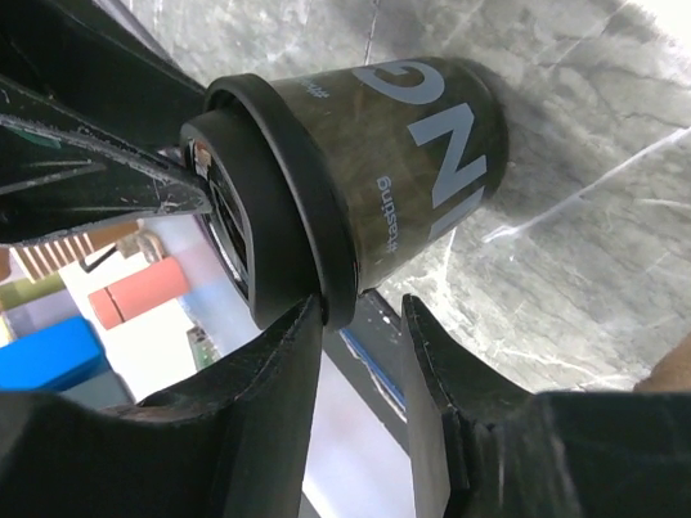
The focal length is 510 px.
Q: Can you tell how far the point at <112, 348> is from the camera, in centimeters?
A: Close to 237.1 cm.
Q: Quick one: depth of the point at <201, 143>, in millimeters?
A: Roughly 146 mm from the viewpoint.
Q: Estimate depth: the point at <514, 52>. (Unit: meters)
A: Approximately 0.175 m.
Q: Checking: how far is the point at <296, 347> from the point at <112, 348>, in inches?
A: Estimated: 99.3 in.
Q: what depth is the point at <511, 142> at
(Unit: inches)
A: That's 7.6 in.
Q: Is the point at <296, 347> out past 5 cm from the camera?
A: Yes.
